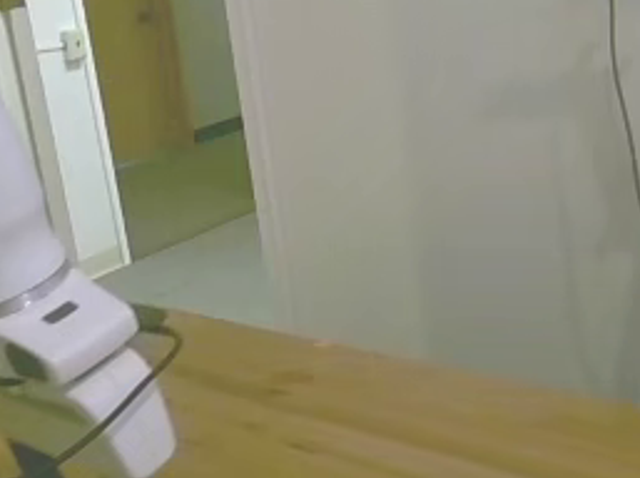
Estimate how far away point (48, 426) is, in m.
0.624
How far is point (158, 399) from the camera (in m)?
0.588
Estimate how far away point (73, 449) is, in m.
0.614
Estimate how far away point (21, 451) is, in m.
0.691
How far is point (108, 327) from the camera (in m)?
0.573
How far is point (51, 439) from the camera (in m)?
0.630
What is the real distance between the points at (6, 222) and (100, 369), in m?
0.101
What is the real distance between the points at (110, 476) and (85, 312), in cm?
11.2
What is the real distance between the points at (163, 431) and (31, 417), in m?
0.103
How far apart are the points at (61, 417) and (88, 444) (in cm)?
2.6
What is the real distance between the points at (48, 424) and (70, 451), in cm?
2.3
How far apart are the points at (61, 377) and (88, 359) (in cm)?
1.8
